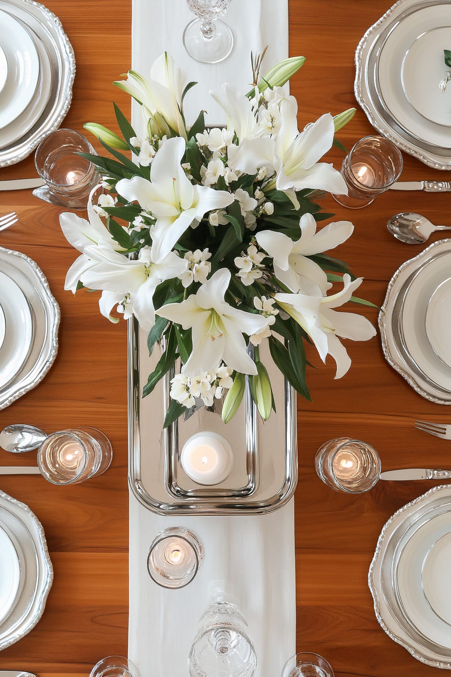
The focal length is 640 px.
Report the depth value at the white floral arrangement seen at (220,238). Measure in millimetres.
Close to 860 millimetres.
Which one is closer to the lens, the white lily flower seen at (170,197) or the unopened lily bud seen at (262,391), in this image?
The white lily flower is closest.
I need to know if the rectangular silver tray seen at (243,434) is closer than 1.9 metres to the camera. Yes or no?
Yes
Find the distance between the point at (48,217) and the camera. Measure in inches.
Depth: 49.8 inches.
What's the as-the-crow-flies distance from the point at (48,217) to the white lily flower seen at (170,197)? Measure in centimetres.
It's about 58.0 centimetres.
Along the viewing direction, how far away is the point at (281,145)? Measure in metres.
0.778 metres from the camera.
